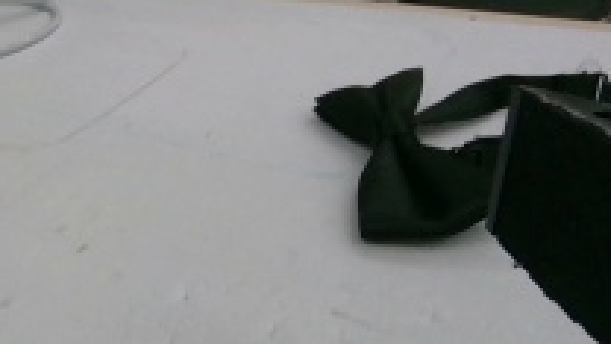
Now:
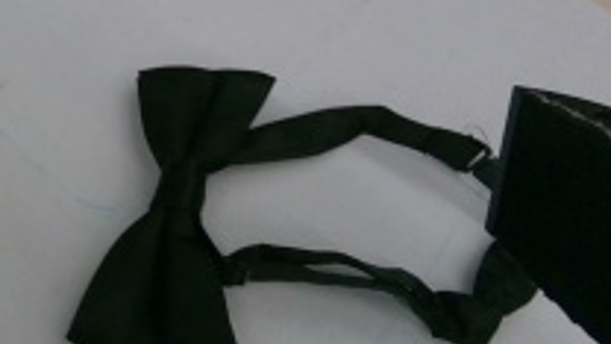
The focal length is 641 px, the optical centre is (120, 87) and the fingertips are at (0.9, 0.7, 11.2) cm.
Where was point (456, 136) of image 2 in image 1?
[574, 76]
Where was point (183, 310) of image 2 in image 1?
[450, 181]
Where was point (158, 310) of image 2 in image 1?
[428, 189]
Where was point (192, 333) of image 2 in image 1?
[467, 190]
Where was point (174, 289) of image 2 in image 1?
[432, 172]
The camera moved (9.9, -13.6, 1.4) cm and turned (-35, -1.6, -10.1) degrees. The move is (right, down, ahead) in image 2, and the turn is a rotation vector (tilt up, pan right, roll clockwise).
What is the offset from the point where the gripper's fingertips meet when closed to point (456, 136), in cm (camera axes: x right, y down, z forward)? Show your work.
In image 1: (574, 76)
Lens distortion: small
Corrected for the turn = (574, 76) rotated by (35, 1.6, 10.1) degrees = (723, -269)
Disparity in y = -269 - 136 = -405 px
Pixels from centre = -269 - 87 = -356 px
Depth = (focal length * move down - pixels from centre * move ahead) / disparity = (641 * (-13.6) - (-356) * 1.4) / (-405) = (-8717.6 - (-498.4)) / (-405) = -8219.2 / (-405) = 20.3 cm
Right of the camera = (x - centre x) * depth / focal length = (456 - 120) * 20.3 / 641 = 10.6 cm
Down from the camera = (y - centre y) * depth / focal length = (136 - 87) * 20.3 / 641 = 1.6 cm
Offset = (right, down, depth) - fingertips = (10.6, 1.6, 20.3) - (0.9, 0.7, 11.2) = (9.7, 0.9, 9.1) cm
Between the fingers? no
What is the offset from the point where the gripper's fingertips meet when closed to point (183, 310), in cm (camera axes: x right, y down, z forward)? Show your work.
In image 1: (450, 181)
Lens distortion: small
Corrected for the turn = (450, 181) rotated by (35, 1.6, 10.1) degrees = (513, -166)
Disparity in y = -166 - 310 = -476 px
Pixels from centre = -166 - 87 = -253 px
Depth = (focal length * move down - pixels from centre * move ahead) / disparity = (641 * (-13.6) - (-253) * 1.4) / (-476) = (-8717.6 - (-354.2)) / (-476) = -8363.4 / (-476) = 17.6 cm
Right of the camera = (x - centre x) * depth / focal length = (183 - 120) * 17.6 / 641 = 1.7 cm
Down from the camera = (y - centre y) * depth / focal length = (310 - 87) * 17.6 / 641 = 6.1 cm
Offset = (right, down, depth) - fingertips = (1.7, 6.1, 17.6) - (0.9, 0.7, 11.2) = (0.8, 5.4, 6.4) cm
Between the fingers? no
